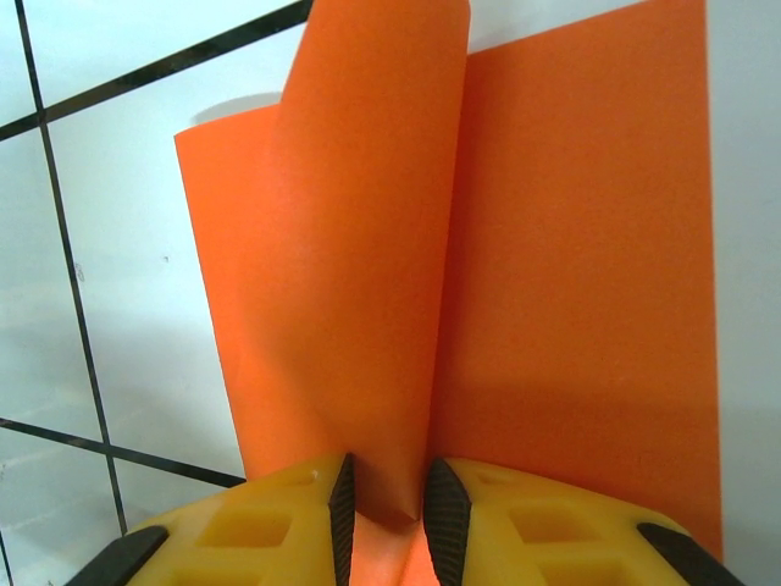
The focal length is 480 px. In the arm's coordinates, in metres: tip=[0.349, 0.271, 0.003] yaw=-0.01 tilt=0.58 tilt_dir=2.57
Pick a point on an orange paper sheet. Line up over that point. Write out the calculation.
Orange paper sheet: pixel (565, 365)
Where the gripper would land: (400, 476)
Offset right in the image ≈ 0.031 m
Offset up in the image ≈ 0.028 m
Image right, in the arm's axes = (cos(yaw), sin(yaw)) = (cos(-0.01), sin(-0.01)) = (1.000, -0.010)
Image up, in the arm's axes = (-sin(yaw), cos(yaw)) = (0.010, 1.000)
Move = offset right * image right + offset up * image up = 0.031 * (1.000, -0.010) + 0.028 * (0.010, 1.000) = (0.031, 0.028) m
Target = tip + move = (0.349, 0.271) + (0.031, 0.028) = (0.380, 0.299) m
Distance to move = sqrt(0.031^2 + 0.028^2) = 0.042 m
Lined up already (within 0.02 m)? 0.042 >= 0.02, so no
